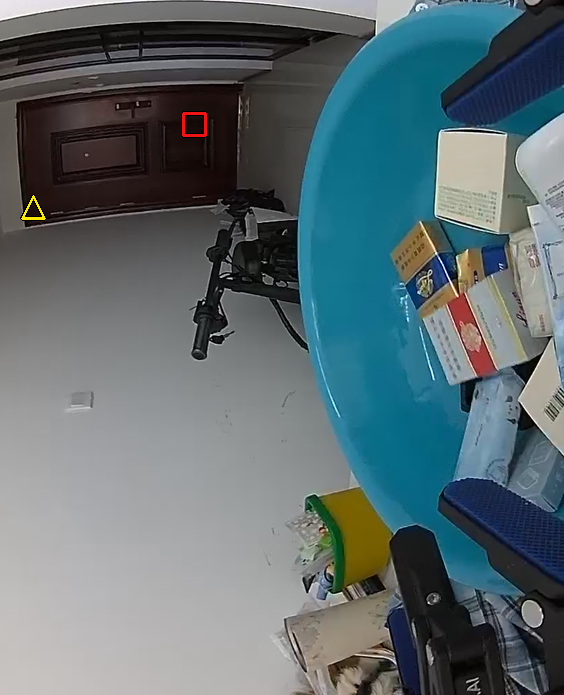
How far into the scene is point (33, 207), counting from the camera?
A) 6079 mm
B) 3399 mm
B)
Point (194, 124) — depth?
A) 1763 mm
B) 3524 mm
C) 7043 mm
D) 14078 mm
B)
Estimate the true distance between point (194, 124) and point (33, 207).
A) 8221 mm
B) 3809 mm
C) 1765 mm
C)
